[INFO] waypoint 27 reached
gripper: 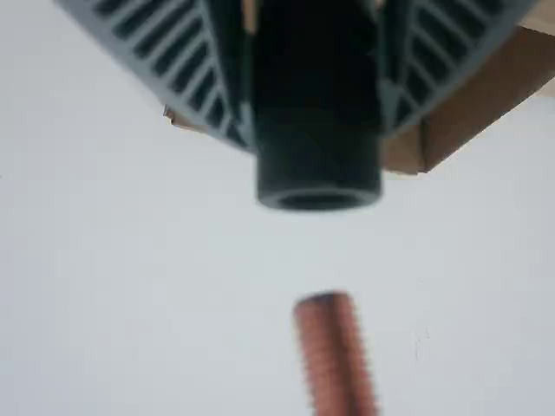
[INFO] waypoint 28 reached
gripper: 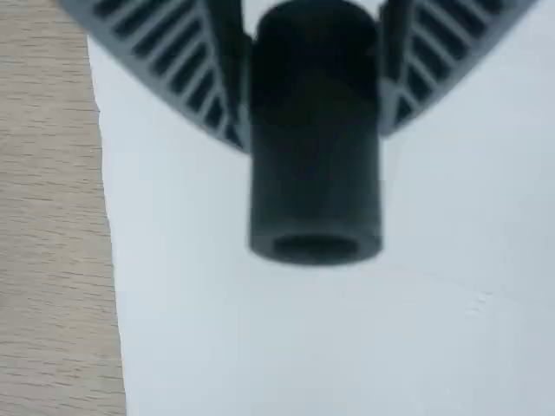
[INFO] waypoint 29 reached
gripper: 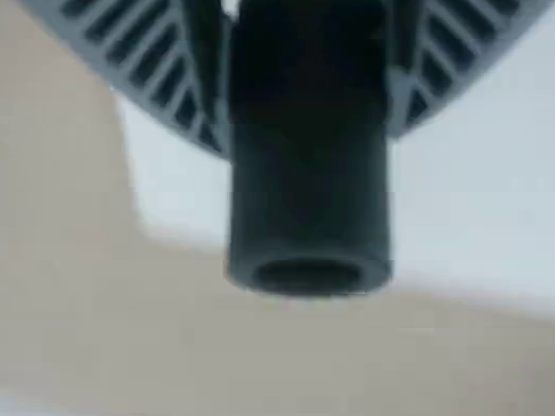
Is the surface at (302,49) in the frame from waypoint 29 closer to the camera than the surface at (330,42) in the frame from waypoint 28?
no

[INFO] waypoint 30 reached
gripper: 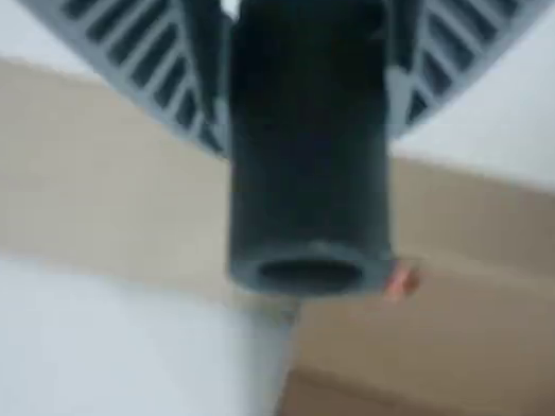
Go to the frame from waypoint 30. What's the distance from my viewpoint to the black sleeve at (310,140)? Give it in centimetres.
around 11.4 centimetres

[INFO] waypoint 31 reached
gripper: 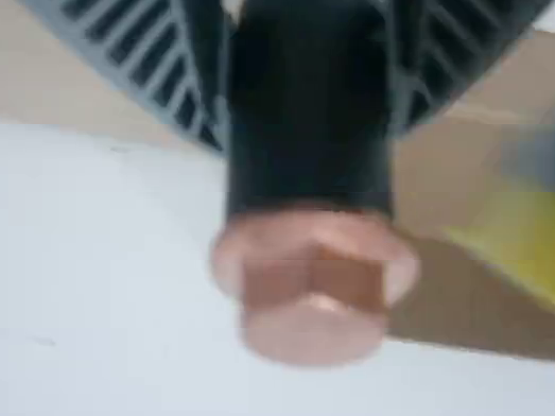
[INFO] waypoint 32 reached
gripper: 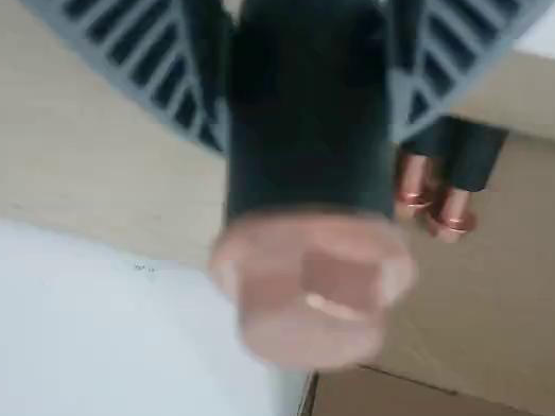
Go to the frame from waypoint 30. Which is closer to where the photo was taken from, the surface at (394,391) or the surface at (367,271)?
the surface at (367,271)

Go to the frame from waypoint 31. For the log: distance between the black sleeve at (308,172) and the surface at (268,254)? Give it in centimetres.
around 2.0 centimetres

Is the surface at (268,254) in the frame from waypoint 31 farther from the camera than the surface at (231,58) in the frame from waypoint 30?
no

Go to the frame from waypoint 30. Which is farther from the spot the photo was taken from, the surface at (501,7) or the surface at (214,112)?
the surface at (214,112)

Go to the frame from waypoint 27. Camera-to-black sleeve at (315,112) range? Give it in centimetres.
around 7.3 centimetres

